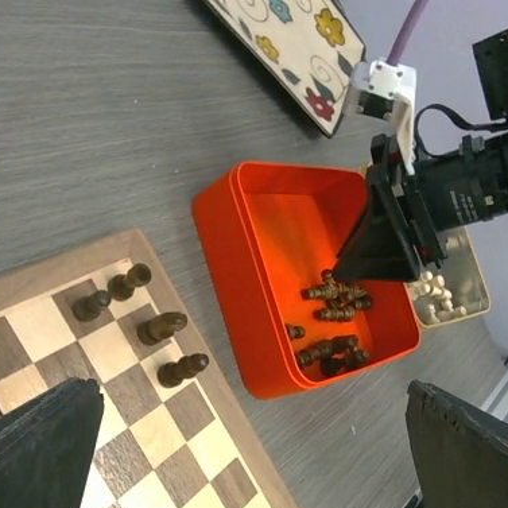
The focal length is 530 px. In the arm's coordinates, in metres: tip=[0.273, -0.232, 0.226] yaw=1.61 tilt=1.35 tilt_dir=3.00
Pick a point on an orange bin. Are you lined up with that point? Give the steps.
Orange bin: at (276, 223)
Spot straight below the gripper: (18, 473)
Error right in the image: about 0.191 m
Error up in the image: about 0.247 m
Image right, in the arm's axes = (cos(yaw), sin(yaw)) = (cos(1.61), sin(1.61)) = (-0.039, 0.999)
Image up, in the arm's axes = (-sin(yaw), cos(yaw)) = (-0.999, -0.039)
Move = error right * image right + error up * image up = 0.191 * (-0.039, 0.999) + 0.247 * (-0.999, -0.039) = (-0.254, 0.181) m
Target = tip + move = (0.273, -0.232) + (-0.254, 0.181) = (0.019, -0.051) m
Length of the move = sqrt((-0.254)^2 + 0.181^2) = 0.312 m
Lined up (within 0.02 m)? 0.312 >= 0.02, so no
